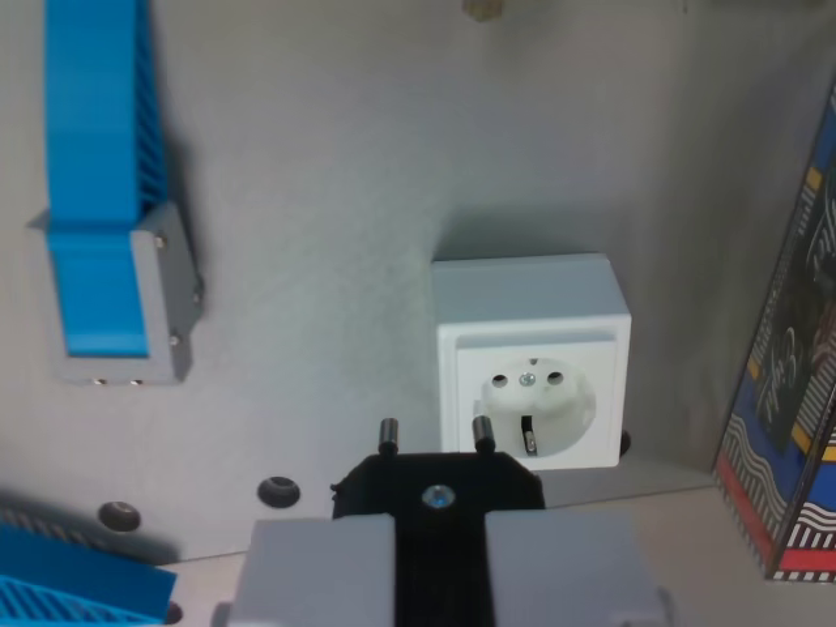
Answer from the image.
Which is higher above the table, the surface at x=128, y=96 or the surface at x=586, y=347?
The surface at x=586, y=347
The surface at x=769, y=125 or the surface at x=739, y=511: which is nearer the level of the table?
The surface at x=769, y=125
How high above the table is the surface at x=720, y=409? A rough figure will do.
About 0 cm
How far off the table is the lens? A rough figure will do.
About 26 cm
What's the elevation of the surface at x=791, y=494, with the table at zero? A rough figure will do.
About 6 cm
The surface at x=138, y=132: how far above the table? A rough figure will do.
About 2 cm
